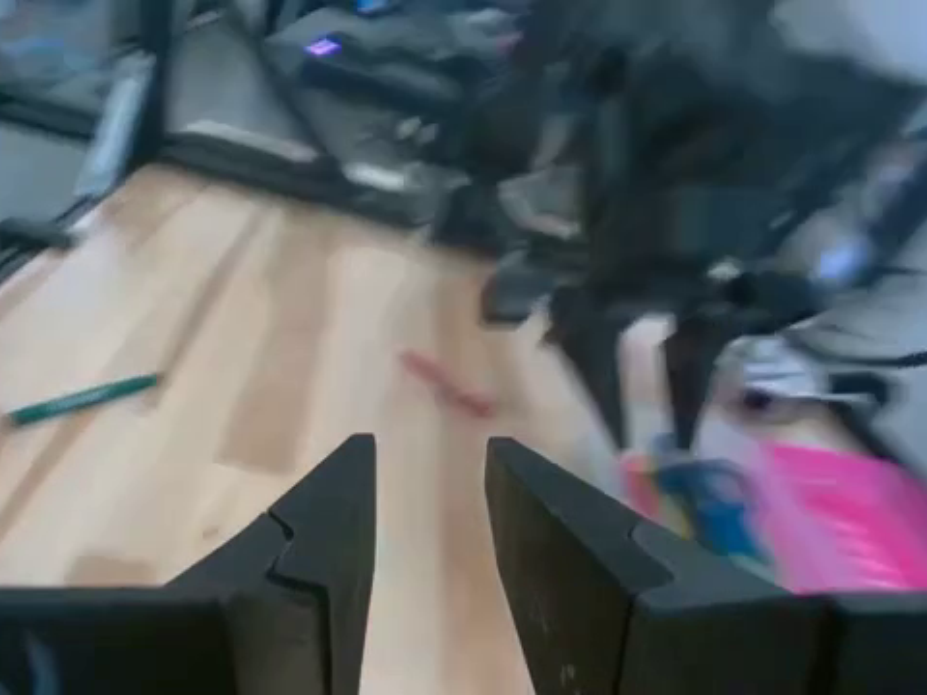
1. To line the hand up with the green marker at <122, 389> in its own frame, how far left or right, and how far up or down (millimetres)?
Left by 165mm and down by 101mm
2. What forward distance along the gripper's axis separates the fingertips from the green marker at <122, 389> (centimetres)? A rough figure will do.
Around 26cm
